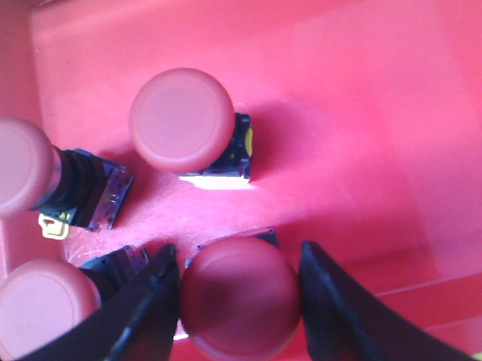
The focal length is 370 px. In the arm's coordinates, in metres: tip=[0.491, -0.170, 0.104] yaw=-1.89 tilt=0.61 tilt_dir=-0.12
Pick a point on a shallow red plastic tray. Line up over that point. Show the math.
Shallow red plastic tray: pixel (360, 92)
Spot straight below the gripper: (248, 273)
Error right in the image ≈ 0.055 m
Error up in the image ≈ 0.093 m
Image right, in the arm's axes = (cos(yaw), sin(yaw)) = (cos(-1.89), sin(-1.89)) = (-0.314, -0.949)
Image up, in the arm's axes = (-sin(yaw), cos(yaw)) = (0.949, -0.314)
Move = error right × image right + error up × image up = 0.055 × (-0.314, -0.949) + 0.093 × (0.949, -0.314) = (0.071, -0.081) m
Target = tip + move = (0.491, -0.170) + (0.071, -0.081) = (0.562, -0.251) m
Length of the move = √(0.071² + (-0.081)²) = 0.108 m
Already lined up (within 0.02 m)? 0.108 ≥ 0.02, so no
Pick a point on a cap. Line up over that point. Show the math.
Cap: pixel (181, 110)
Spot straight below the gripper: (248, 273)
Error right in the image ≈ -0.023 m
Error up in the image ≈ 0.057 m
Image right, in the arm's axes = (cos(yaw), sin(yaw)) = (cos(-1.89), sin(-1.89)) = (-0.314, -0.949)
Image up, in the arm's axes = (-sin(yaw), cos(yaw)) = (0.949, -0.314)
Move = error right × image right + error up × image up = -0.023 × (-0.314, -0.949) + 0.057 × (0.949, -0.314) = (0.061, 0.004) m
Target = tip + move = (0.491, -0.170) + (0.061, 0.004) = (0.552, -0.166) m
Length of the move = √(0.061² + 0.004²) = 0.061 m
Already lined up (within 0.02 m)? 0.061 ≥ 0.02, so no
